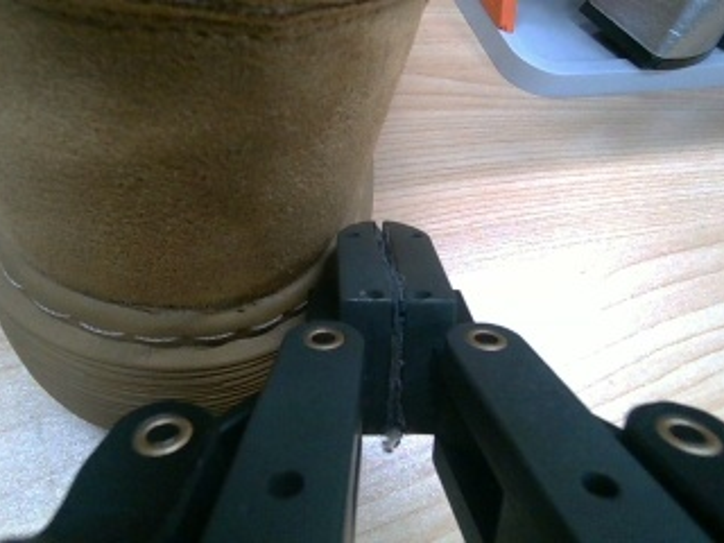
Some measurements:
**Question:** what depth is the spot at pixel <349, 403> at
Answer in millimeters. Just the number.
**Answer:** 63

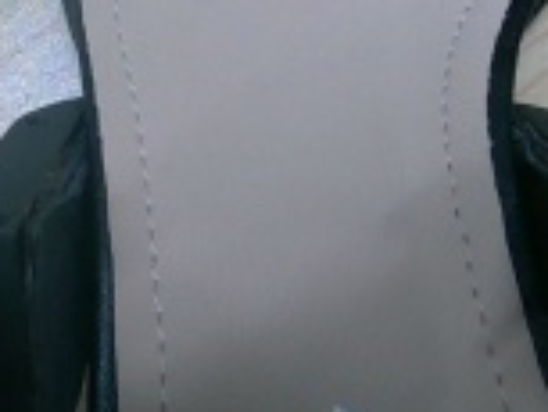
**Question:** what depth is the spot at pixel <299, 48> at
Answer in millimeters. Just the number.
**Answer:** 96

